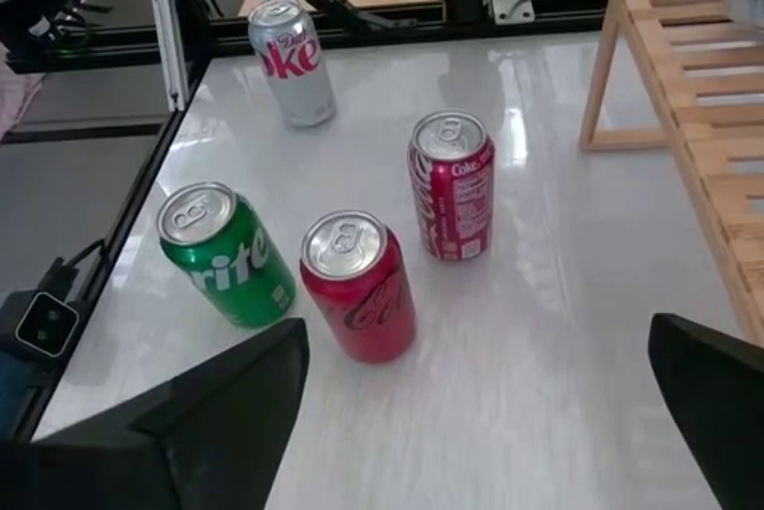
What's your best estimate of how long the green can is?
~12.6 cm.
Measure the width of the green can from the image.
~6.4 cm.
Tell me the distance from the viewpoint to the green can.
~32.3 cm.
